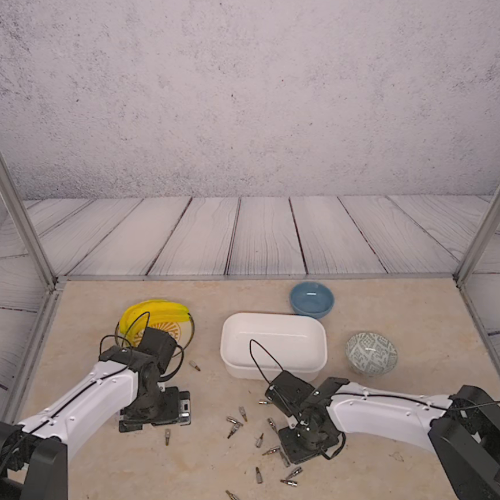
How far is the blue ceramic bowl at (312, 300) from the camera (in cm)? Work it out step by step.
Edges: (290, 300), (334, 300)
Physical size ≈ 11.6 cm
Size in pixels = 334 - 290 = 44 px
Focal length ≈ 440 px
Distance from the camera = focal length · physical size / size in pixels = 440 · 11.6 / 44 = 116.0 cm
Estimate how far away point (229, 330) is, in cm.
105.4
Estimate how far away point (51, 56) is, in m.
0.84
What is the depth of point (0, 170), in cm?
99.1
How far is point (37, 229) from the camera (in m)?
1.14
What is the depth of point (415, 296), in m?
1.20
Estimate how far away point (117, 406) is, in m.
0.60
